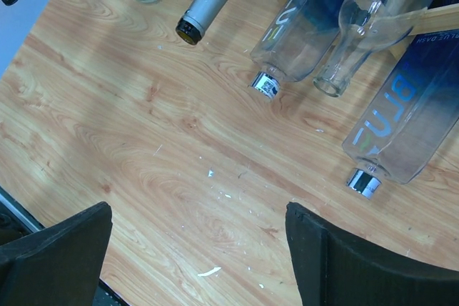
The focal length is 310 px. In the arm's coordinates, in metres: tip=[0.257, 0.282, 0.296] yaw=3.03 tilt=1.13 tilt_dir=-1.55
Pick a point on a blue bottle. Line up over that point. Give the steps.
Blue bottle: at (449, 61)
Spot straight below the gripper: (263, 232)
Gap right in the picture ≈ 0.195 m
Gap up in the picture ≈ 0.154 m
Picture right, in the arm's axes = (cos(yaw), sin(yaw)) = (cos(3.03), sin(3.03)) = (-0.994, 0.111)
Picture up, in the arm's axes = (-sin(yaw), cos(yaw)) = (-0.111, -0.994)
Move = gap right · picture right + gap up · picture up = 0.195 · (-0.994, 0.111) + 0.154 · (-0.111, -0.994) = (-0.211, -0.131) m
Target = tip + move = (0.257, 0.282) + (-0.211, -0.131) = (0.046, 0.151) m
Distance to move = √((-0.211)² + (-0.131)²) = 0.248 m
Lined up already (within 0.02 m)? 0.248 ≥ 0.02, so no
